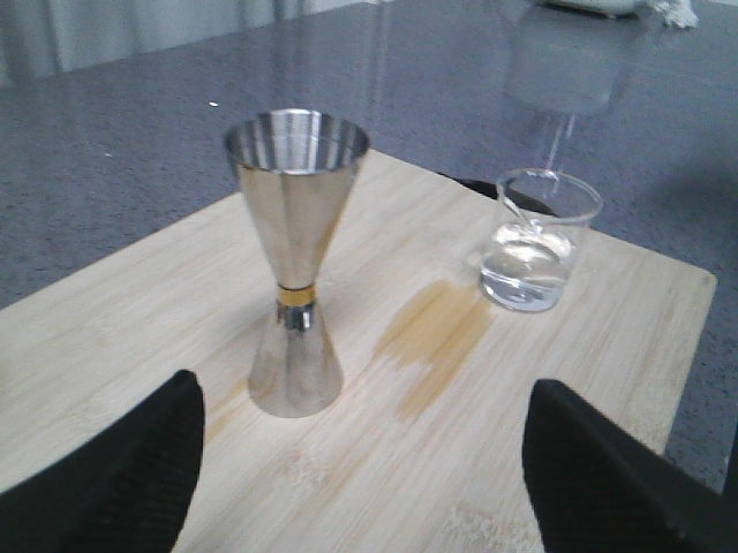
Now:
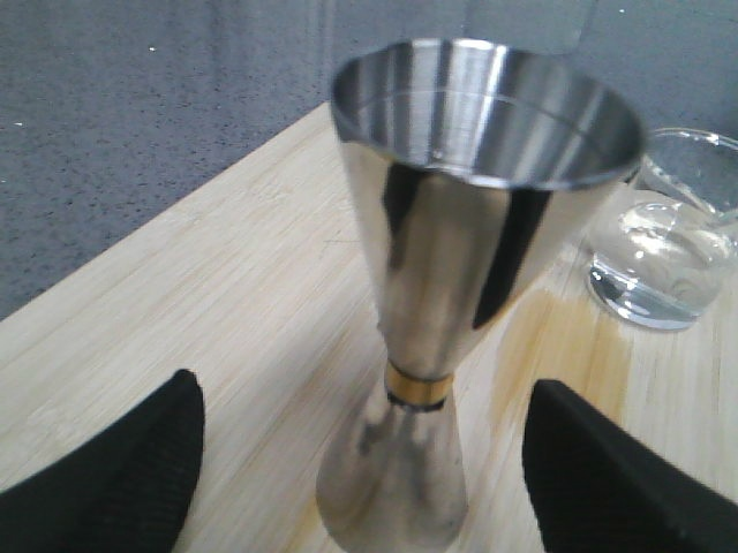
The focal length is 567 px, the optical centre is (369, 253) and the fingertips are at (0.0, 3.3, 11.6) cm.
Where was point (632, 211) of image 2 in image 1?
[503, 227]
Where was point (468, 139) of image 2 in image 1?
[303, 157]
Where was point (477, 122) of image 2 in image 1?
[309, 149]
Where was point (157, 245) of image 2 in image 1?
[183, 235]
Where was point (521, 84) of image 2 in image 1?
[328, 130]
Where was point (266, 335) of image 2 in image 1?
[241, 291]
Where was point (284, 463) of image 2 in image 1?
[232, 359]
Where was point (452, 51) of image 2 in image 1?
[292, 116]
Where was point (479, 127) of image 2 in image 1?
[309, 151]
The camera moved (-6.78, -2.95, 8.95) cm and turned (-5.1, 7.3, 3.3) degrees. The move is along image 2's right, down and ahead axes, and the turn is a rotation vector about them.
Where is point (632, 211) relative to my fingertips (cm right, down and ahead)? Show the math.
Same point in image 1: (503, 227)
Lens distortion: small
Corrected for the turn = (503, 227) rotated by (5.1, -7.3, -3.3) degrees = (426, 172)
Disparity in x = 426 - 632 = -206 px
Pixels from centre = 426 - 369 = 57 px
Depth = (focal length · move right - pixels from centre · move ahead) / disparity = (567 · (-6.78) - 57 · 8.95) / (-206) = (-3844.26 - 510.15) / (-206) = -4354.41 / (-206) = 21.1 cm
Right of the camera = (x - centre x) · depth / focal length = (632 - 369) · 21.1 / 567 = 9.8 cm
Down from the camera = (y - centre y) · depth / focal length = (211 - 253) · 21.1 / 567 = -1.6 cm
From the fingertips = (right, down, depth) - fingertips = (9.8, -1.6, 21.1) - (0.0, 3.3, 11.6) = (9.8, -4.9, 9.5) cm
Would closing now pinch that exact spot? no
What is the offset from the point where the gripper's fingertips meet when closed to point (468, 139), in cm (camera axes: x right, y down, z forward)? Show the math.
Same point in image 1: (303, 157)
Lens distortion: small
Corrected for the turn = (303, 157) rotated by (5.1, -7.3, -3.3) degrees = (219, 107)
Disparity in x = 219 - 468 = -249 px
Pixels from centre = 219 - 369 = -150 px
Depth = (focal length · move right - pixels from centre · move ahead) / disparity = (567 · (-6.78) - (-150) · 8.95) / (-249) = (-3844.26 - (-1342.5)) / (-249) = -2501.76 / (-249) = 10.0 cm
Right of the camera = (x - centre x) · depth / focal length = (468 - 369) · 10.0 / 567 = 1.7 cm
Down from the camera = (y - centre y) · depth / focal length = (139 - 253) · 10.0 / 567 = -2.0 cm
From the fingertips = (right, down, depth) - fingertips = (1.7, -2.0, 10.0) - (0.0, 3.3, 11.6) = (1.7, -5.3, -1.6) cm
Would closing now pinch that exact spot? no
